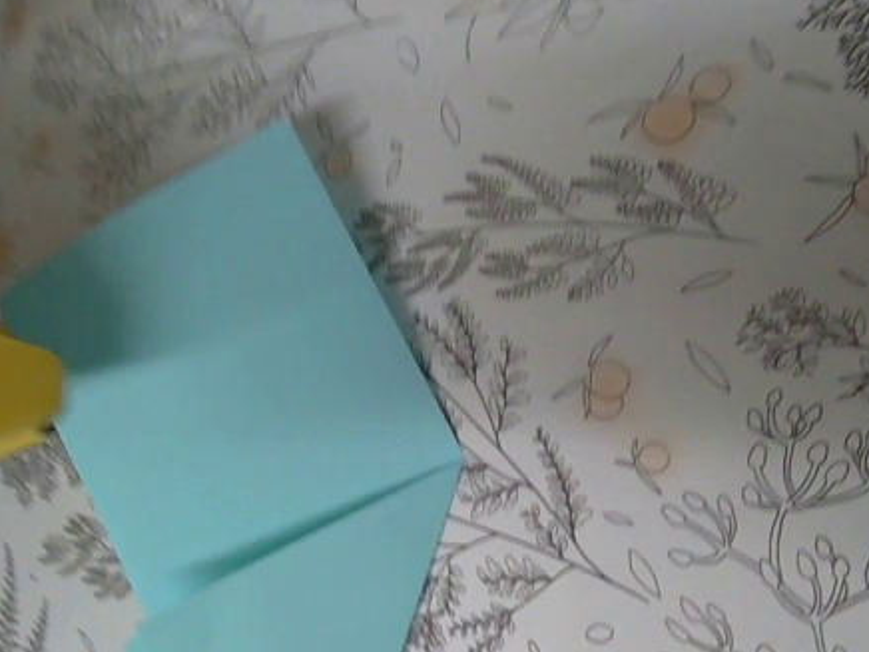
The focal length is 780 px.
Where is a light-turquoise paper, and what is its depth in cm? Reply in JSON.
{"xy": [260, 439], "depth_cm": 20.5}
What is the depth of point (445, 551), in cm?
19.5
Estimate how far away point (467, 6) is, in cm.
20.1
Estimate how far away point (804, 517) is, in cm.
15.8
